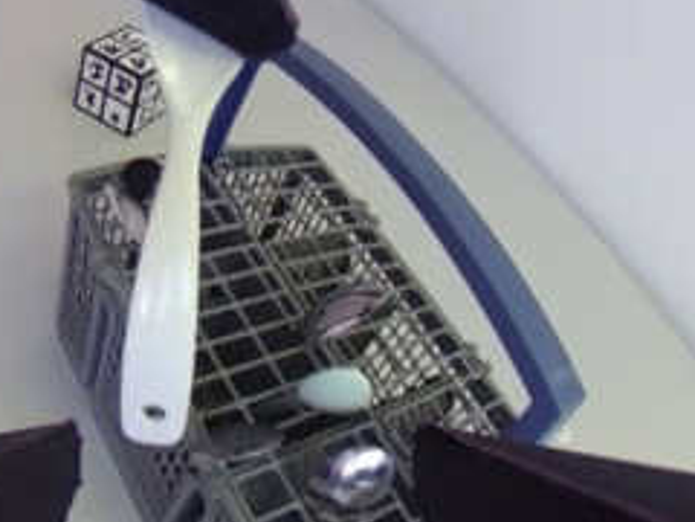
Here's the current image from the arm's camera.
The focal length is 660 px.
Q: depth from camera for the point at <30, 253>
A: I'd say 39.0 cm.
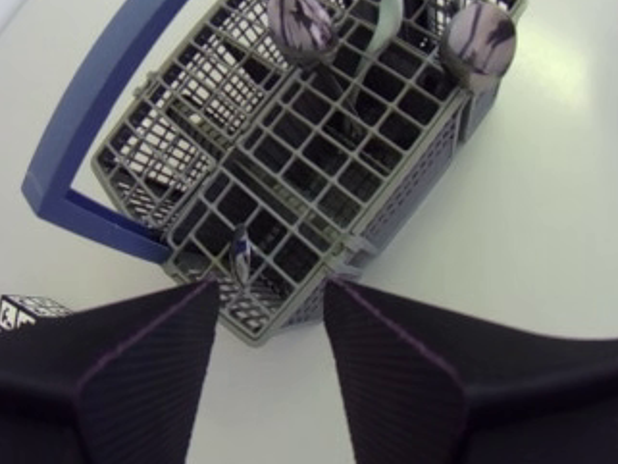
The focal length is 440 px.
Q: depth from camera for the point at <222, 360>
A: I'd say 31.8 cm.
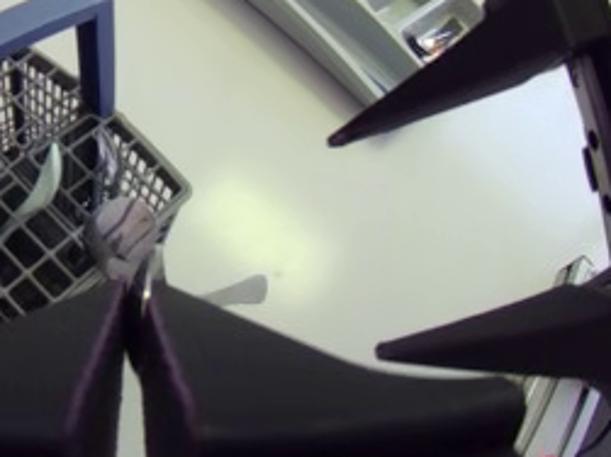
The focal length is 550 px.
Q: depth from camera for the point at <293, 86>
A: I'd say 50.6 cm.
